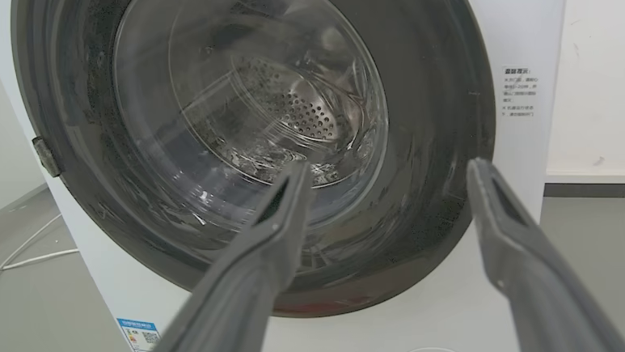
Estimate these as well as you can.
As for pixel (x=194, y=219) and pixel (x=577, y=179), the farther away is pixel (x=577, y=179).
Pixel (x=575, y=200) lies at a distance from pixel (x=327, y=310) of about 826mm.
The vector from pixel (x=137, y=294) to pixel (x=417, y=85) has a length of 555mm.
